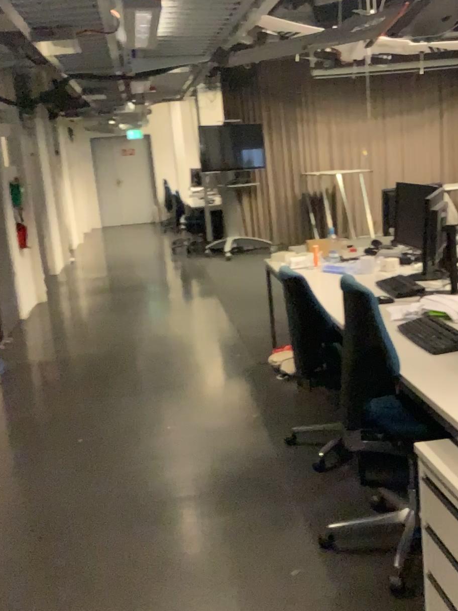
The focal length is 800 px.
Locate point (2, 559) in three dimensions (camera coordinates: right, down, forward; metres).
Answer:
(-0.90, 1.02, 3.25)

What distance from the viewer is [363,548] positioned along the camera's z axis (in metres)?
2.94

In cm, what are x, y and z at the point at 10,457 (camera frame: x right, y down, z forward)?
(-117, 82, 437)

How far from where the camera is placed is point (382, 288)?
13.8ft

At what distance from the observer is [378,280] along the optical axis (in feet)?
14.5

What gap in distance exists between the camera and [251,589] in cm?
283

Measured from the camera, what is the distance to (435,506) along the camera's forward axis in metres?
2.30

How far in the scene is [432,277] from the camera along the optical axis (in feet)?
14.6

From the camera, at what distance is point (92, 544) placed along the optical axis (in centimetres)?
330

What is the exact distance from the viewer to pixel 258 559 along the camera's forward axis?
3033 mm

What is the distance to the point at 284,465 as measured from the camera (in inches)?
154
